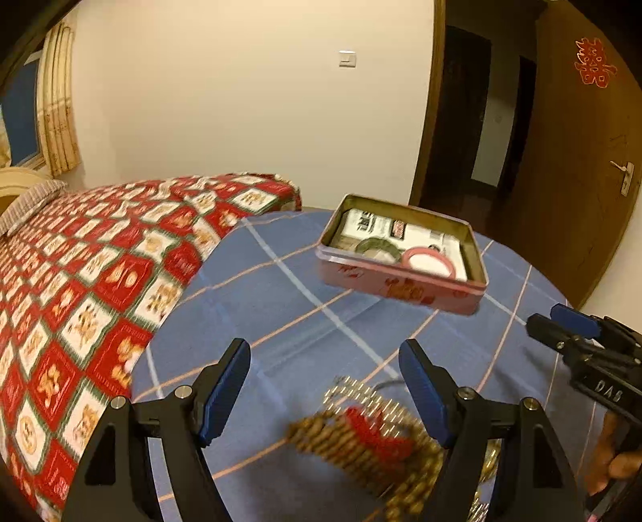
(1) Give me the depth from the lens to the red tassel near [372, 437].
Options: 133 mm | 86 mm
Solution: 133 mm
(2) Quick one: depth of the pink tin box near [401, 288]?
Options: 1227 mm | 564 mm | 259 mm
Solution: 259 mm
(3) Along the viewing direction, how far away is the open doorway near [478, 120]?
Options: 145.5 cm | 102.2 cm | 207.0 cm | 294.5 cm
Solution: 207.0 cm
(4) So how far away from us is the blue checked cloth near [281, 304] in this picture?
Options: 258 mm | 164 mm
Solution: 258 mm
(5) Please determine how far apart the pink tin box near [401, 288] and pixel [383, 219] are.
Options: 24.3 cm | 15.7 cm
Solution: 15.7 cm
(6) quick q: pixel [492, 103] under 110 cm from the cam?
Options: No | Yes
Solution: No
